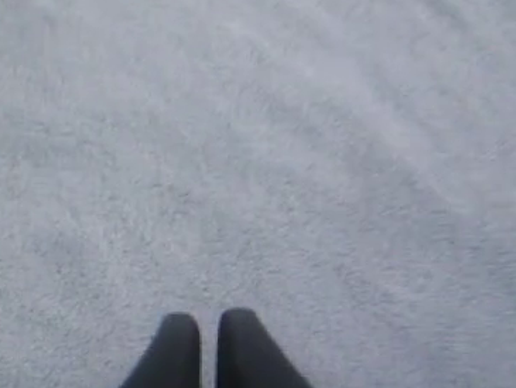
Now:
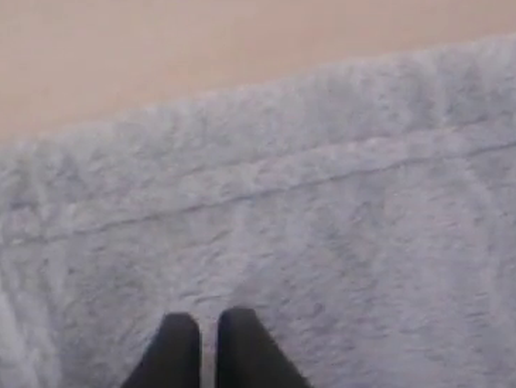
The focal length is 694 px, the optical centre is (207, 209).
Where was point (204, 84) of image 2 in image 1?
out of view
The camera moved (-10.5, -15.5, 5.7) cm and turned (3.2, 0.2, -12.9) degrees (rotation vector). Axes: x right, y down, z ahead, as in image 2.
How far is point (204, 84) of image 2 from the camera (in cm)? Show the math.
In image 1: out of view, so can't triangulate
Depth ≈ 15.6 cm
